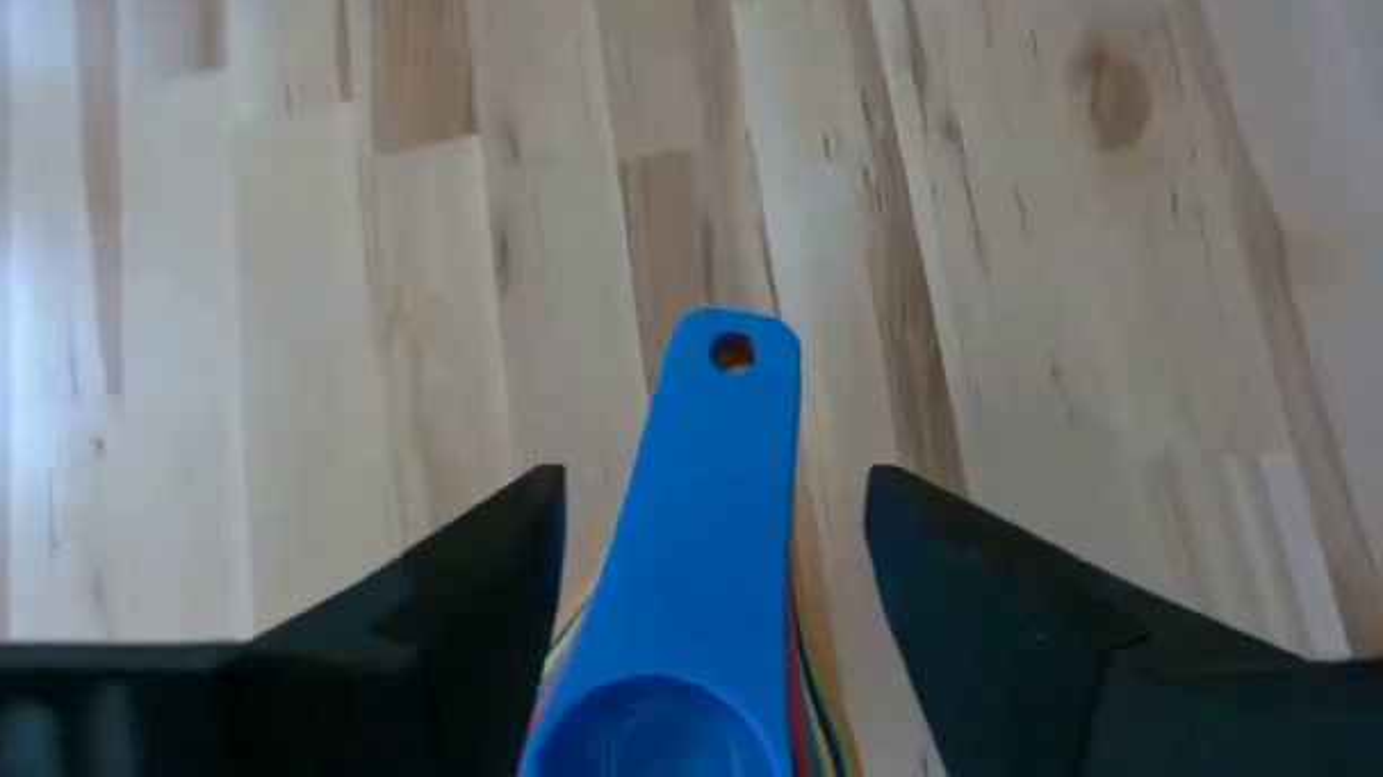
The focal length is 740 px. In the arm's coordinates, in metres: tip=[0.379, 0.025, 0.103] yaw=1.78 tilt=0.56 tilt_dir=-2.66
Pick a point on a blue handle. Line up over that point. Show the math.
Blue handle: pixel (709, 493)
Where the gripper would land: (743, 505)
Error right in the image ≈ -0.008 m
Error up in the image ≈ 0.002 m
Image right, in the arm's axes = (cos(yaw), sin(yaw)) = (cos(1.78), sin(1.78)) = (-0.208, 0.978)
Image up, in the arm's axes = (-sin(yaw), cos(yaw)) = (-0.978, -0.208)
Move = error right × image right + error up × image up = -0.008 × (-0.208, 0.978) + 0.002 × (-0.978, -0.208) = (0.000, -0.008) m
Target = tip + move = (0.379, 0.025) + (0.000, -0.008) = (0.379, 0.017) m
Distance to move = √(0.000² + (-0.008)²) = 0.008 m
Lined up before the move (within 0.02 m)? 0.008 < 0.02, so yes
